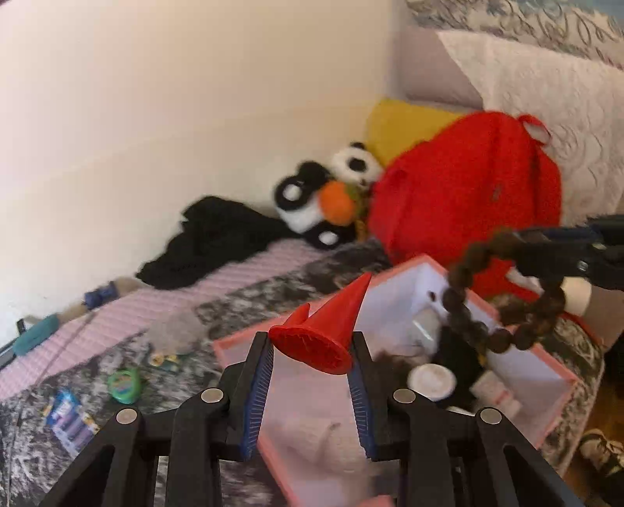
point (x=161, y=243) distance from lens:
621 millimeters
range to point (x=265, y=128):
616 millimeters
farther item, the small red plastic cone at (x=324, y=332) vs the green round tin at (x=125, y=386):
the green round tin
